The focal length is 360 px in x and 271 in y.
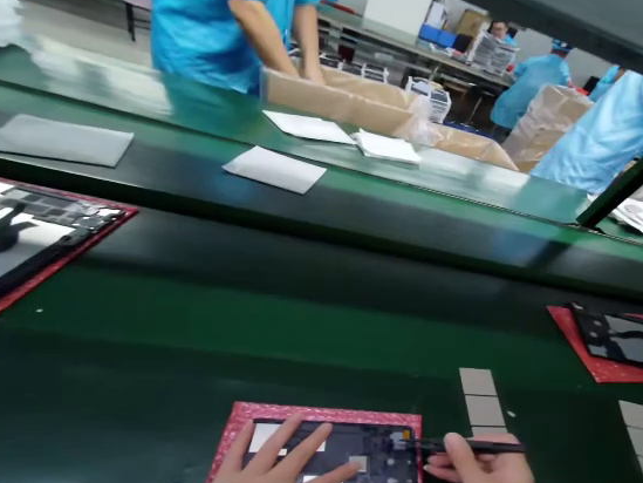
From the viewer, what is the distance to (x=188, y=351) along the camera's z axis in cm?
43.7

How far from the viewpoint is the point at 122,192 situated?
68.4 cm

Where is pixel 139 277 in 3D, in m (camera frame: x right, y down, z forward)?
(-0.220, 0.066, 0.512)

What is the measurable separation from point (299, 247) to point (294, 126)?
66.6 centimetres

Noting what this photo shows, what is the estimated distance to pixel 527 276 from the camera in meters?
0.653

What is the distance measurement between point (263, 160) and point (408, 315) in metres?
0.553

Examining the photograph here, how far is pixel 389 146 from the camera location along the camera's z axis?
111.0 centimetres

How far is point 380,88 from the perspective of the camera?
61.92 inches

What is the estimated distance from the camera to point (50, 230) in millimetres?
578

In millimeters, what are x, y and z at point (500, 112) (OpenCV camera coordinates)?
(2091, -1943, 4329)

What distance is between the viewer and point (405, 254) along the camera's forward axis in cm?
63.7

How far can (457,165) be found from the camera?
1.239 m

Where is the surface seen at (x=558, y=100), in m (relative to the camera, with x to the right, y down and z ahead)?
(2.006, -1.561, 3.085)

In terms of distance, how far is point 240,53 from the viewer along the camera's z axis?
144.3cm

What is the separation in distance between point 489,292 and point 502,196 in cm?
101.9
